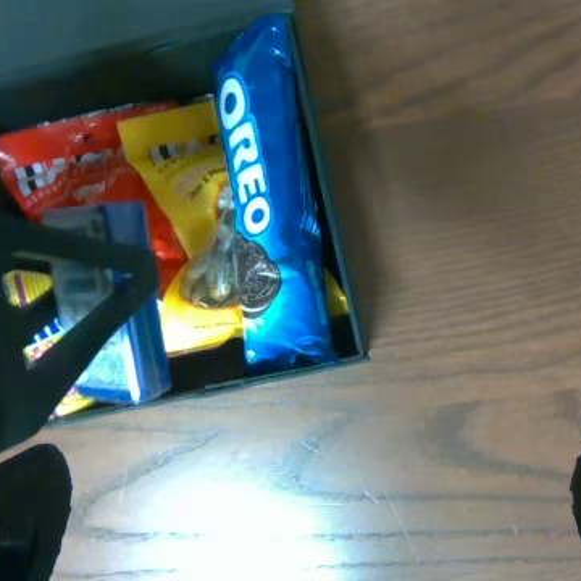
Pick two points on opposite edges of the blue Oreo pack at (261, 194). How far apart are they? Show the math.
Physical size: about 3.7 cm
Edges: (235, 198), (310, 189)
Size in the image = sqrt((310 - 235)^2 + (198 - 189)^2) = 76 px
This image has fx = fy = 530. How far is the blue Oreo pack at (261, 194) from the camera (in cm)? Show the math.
Distance = focal length * physical size / size in the image = 530 * 3.7 / 76 = 25.8 cm
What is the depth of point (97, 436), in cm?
32.9
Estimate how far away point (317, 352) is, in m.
0.240
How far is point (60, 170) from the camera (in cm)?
30.2
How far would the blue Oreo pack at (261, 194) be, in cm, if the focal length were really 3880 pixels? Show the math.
Distance = focal length * physical size / size in the image = 3880 * 3.7 / 76 = 188.9 cm
